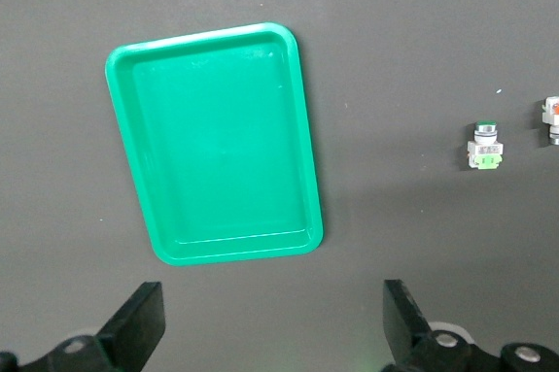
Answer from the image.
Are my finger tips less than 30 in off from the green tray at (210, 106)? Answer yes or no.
Yes
